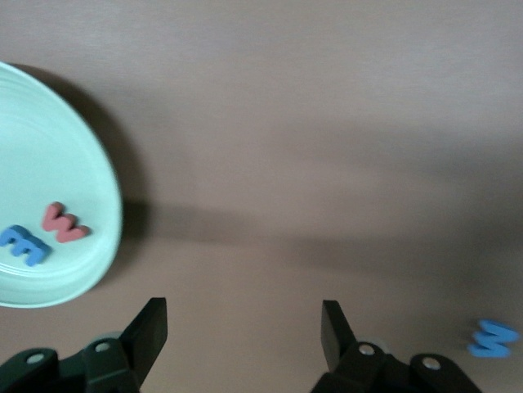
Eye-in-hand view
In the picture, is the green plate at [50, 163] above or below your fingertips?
The green plate at [50, 163] appears above the fingertips in the picture.
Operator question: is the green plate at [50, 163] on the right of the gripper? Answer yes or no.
no
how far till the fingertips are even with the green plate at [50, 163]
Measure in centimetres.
Approx. 9.4 centimetres.
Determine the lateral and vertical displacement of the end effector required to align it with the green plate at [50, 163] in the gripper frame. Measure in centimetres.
To line the gripper up with the green plate at [50, 163] in its own frame, it should move 16.1 centimetres to the left and 8.4 centimetres up.
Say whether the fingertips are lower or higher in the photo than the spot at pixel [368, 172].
The fingertips are lower in the photo.
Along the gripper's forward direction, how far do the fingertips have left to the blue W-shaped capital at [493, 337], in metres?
Still 0.123 metres.
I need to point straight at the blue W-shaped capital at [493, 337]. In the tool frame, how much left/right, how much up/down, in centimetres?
It's 22.5 centimetres to the right and 7.7 centimetres down in the gripper's frame.
